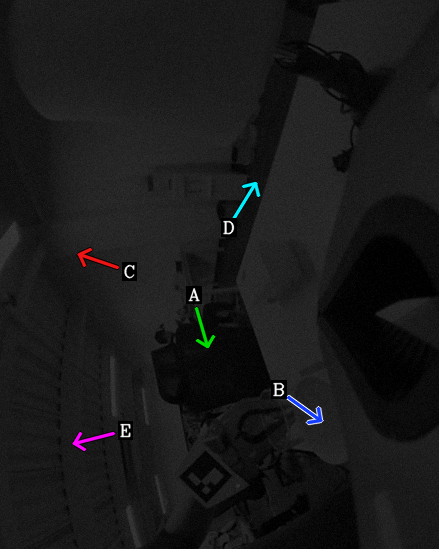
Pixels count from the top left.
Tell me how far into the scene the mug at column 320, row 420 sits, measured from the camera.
0.6 ft
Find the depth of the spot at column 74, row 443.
6.0 ft
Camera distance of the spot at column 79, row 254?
8.6 ft
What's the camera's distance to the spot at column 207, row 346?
3.4 ft
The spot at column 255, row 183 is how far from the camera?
7.2 ft
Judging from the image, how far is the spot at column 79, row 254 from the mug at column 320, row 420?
10.8 ft
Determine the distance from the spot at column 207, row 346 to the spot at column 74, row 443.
9.4 ft
